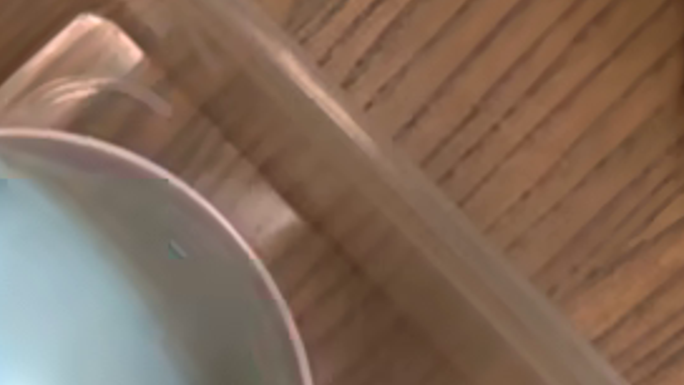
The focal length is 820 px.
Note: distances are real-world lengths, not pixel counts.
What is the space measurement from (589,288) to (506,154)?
0.04m

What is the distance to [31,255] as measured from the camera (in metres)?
0.16

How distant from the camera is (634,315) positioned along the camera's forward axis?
20.5 centimetres

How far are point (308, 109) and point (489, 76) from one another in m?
0.04

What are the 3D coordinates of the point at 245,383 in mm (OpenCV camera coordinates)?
(-22, 42, 178)

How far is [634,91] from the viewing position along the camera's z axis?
209mm

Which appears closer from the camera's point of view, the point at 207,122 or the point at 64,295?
the point at 64,295

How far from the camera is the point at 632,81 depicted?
0.686 ft

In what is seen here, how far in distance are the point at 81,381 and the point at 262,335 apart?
0.136ft

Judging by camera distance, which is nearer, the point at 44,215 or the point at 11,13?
the point at 44,215

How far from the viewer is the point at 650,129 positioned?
208 millimetres

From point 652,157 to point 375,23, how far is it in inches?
2.94

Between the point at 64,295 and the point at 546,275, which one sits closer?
the point at 64,295

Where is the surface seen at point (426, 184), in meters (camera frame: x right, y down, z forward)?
(0.020, -0.002, 0.207)

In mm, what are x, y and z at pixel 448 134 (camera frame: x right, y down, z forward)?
(26, -14, 208)

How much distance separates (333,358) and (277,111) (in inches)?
2.49

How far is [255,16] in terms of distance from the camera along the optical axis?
0.685ft

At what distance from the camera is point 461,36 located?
209 mm

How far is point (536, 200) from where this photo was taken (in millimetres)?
207

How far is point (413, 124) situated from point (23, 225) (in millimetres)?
98

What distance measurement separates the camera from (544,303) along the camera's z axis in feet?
0.67
